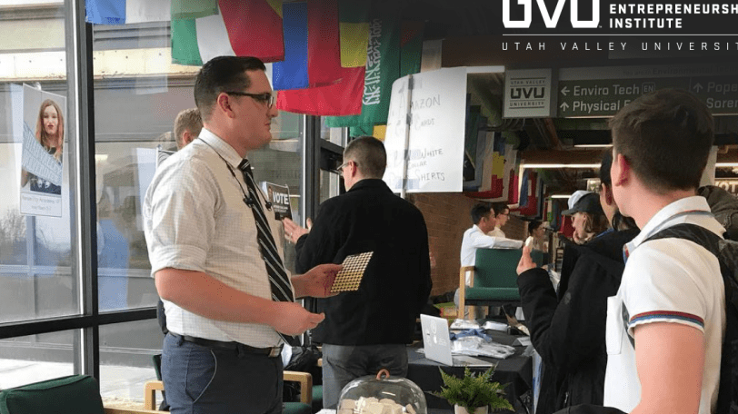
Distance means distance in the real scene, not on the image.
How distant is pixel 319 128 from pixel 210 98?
440 cm

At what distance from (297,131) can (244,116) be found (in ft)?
14.1

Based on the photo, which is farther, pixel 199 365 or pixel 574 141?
pixel 574 141

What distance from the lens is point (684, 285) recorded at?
1014 millimetres

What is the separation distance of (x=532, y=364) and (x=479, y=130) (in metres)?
4.42

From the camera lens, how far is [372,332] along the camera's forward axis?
3.44m

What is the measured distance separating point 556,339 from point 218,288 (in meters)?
1.02

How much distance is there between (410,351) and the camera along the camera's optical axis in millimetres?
4061

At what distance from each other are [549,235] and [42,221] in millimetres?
21039

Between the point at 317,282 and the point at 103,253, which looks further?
the point at 103,253

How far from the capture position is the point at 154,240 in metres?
1.98

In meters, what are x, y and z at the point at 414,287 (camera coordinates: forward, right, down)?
(3.60, 0.24, 0.42)

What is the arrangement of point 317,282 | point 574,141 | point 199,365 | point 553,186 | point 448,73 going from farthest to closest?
point 553,186
point 574,141
point 448,73
point 317,282
point 199,365

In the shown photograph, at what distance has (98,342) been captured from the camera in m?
3.65

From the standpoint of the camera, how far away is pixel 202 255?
197cm

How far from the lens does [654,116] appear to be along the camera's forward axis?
119 cm

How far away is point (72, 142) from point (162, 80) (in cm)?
101

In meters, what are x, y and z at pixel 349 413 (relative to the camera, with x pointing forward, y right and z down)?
(2.04, -0.06, 0.61)

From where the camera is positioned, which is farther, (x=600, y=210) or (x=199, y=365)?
(x=600, y=210)

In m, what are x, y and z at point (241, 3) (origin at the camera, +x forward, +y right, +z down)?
(3.48, -0.65, -1.03)

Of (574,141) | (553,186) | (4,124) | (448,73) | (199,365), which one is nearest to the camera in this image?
(199,365)

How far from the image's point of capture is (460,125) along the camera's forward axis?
537cm

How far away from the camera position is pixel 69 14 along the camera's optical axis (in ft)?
11.3
